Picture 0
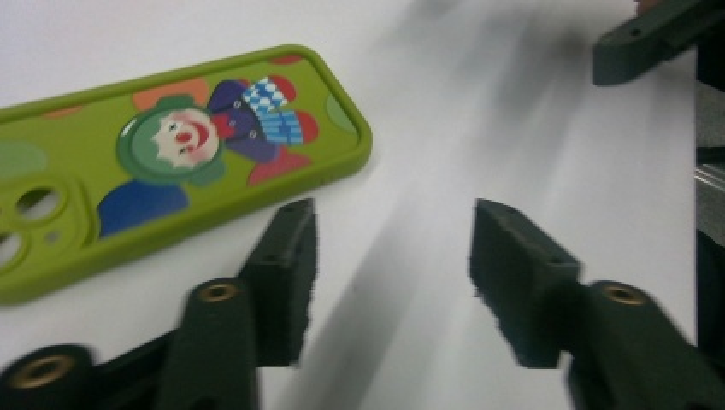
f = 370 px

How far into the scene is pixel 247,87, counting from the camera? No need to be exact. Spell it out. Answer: Seven inches
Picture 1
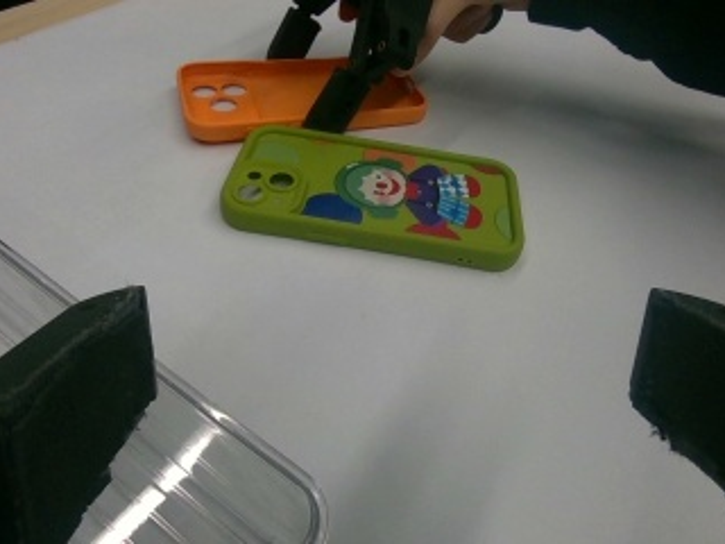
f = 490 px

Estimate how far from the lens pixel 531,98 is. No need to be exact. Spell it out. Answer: Fourteen inches
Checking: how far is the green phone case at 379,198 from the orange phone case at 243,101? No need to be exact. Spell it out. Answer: Five inches
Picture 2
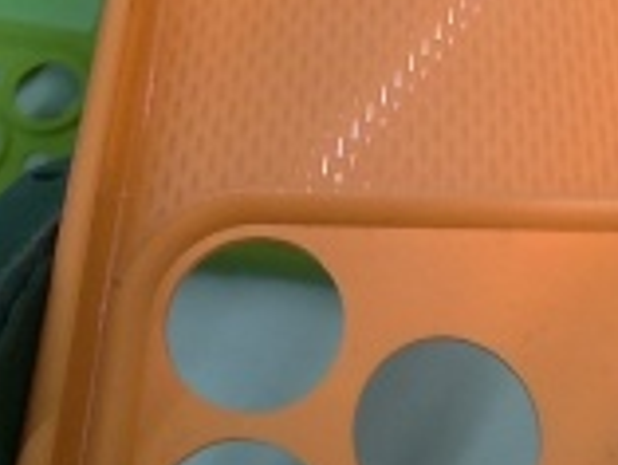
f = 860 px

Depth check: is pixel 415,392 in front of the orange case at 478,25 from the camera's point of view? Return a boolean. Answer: False
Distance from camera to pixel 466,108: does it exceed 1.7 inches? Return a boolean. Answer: True
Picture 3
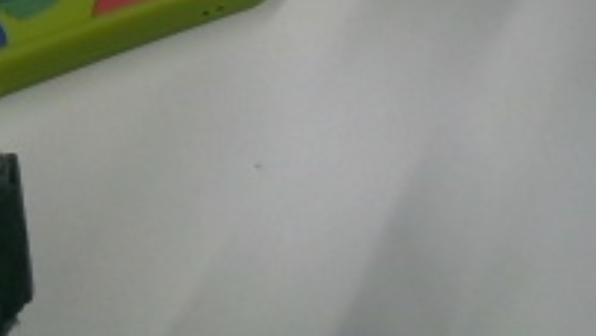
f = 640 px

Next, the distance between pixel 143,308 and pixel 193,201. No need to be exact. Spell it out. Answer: One inch
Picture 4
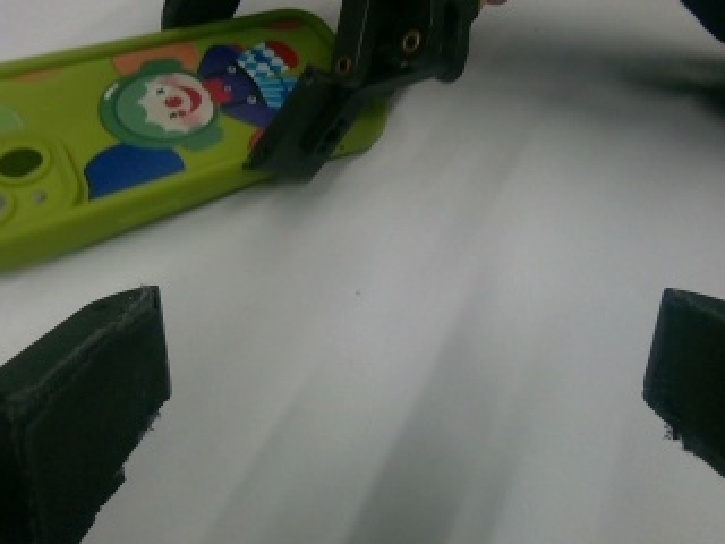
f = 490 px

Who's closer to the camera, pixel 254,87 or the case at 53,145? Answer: The case at 53,145
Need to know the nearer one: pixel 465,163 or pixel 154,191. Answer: Pixel 154,191
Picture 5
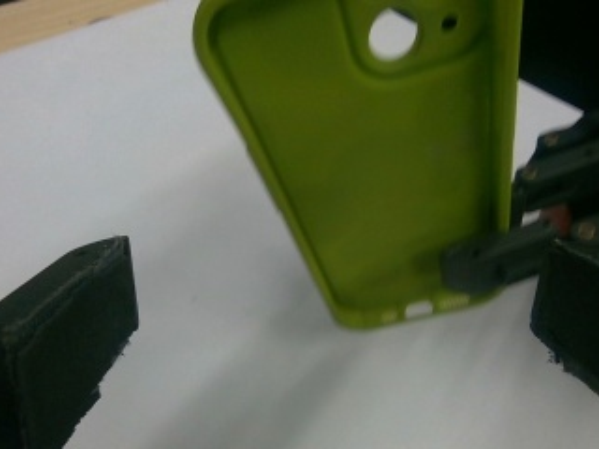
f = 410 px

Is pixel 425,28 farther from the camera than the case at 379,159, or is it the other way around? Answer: The case at 379,159
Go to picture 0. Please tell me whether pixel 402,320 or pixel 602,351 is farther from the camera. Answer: Pixel 402,320
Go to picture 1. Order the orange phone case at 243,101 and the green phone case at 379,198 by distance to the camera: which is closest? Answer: The green phone case
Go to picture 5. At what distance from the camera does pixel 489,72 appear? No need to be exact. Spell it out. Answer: Four inches
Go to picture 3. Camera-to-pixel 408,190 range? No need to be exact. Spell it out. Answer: Six inches
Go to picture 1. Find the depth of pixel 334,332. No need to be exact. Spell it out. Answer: Eight inches
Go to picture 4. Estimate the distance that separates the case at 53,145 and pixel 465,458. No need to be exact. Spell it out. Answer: Six inches
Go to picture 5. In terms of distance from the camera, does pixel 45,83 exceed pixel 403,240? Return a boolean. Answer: True
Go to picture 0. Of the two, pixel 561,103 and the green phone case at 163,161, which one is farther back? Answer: Pixel 561,103
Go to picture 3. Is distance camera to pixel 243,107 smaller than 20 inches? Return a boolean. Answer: True
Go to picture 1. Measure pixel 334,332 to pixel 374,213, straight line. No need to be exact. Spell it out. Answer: Three inches
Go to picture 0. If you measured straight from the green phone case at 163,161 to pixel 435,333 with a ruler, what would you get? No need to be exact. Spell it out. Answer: Five inches
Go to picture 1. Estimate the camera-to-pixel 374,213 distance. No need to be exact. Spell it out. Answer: Ten inches
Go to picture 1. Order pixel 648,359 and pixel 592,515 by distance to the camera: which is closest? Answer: Pixel 648,359
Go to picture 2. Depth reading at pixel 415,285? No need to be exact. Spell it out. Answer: Three inches
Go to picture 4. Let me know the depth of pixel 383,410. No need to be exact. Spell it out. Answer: Five inches
